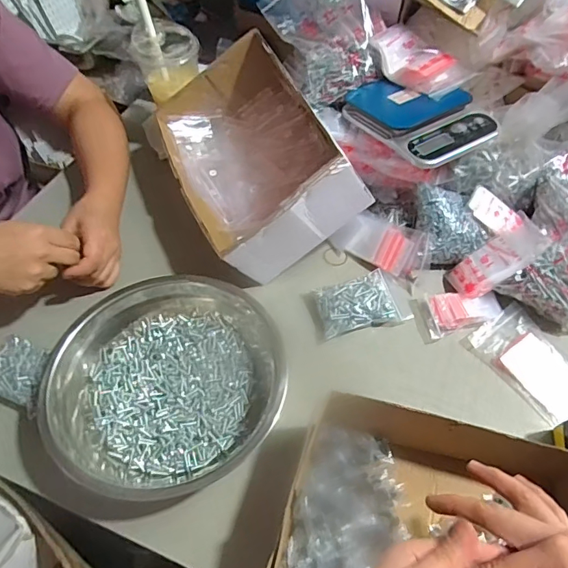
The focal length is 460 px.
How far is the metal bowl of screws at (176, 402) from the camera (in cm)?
52.7
